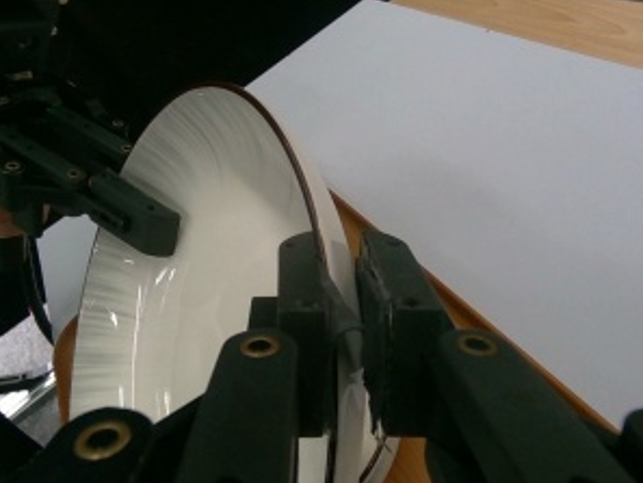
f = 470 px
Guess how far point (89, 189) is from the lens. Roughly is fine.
19 cm

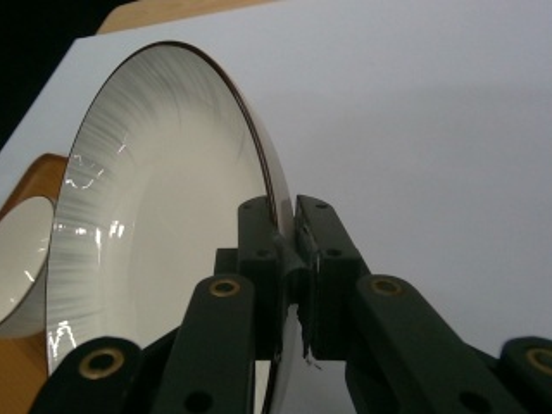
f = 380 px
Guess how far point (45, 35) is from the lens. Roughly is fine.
101 cm

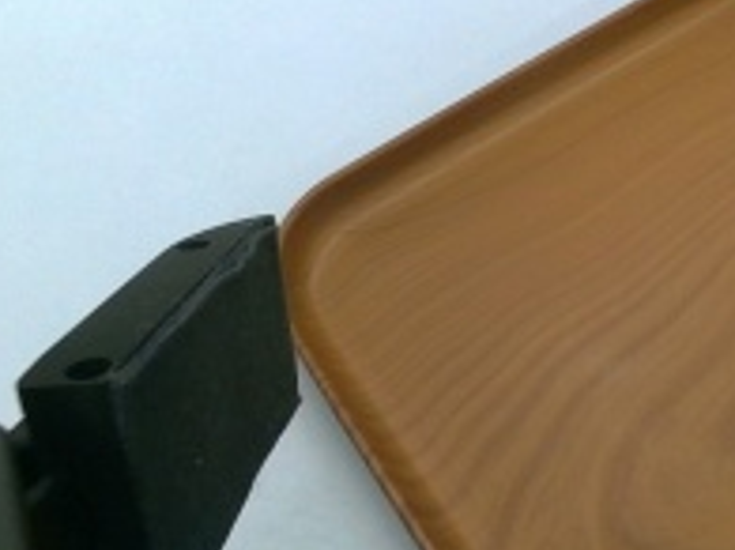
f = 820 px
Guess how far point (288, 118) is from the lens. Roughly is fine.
27 cm

